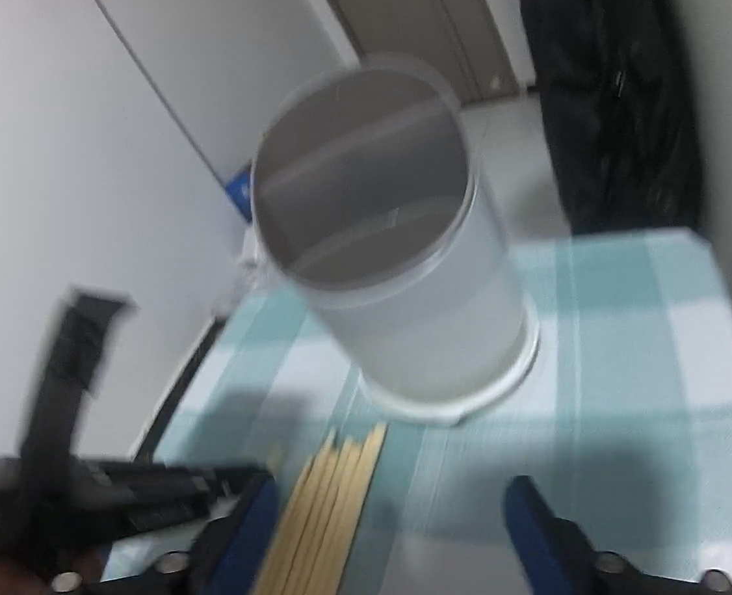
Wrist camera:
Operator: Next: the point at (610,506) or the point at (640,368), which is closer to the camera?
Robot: The point at (610,506), it seems.
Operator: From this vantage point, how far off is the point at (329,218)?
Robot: It's 21.2 centimetres away.
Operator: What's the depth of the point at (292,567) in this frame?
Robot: Roughly 17.8 centimetres.
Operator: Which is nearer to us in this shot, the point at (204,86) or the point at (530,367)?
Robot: The point at (530,367) is the nearer one.
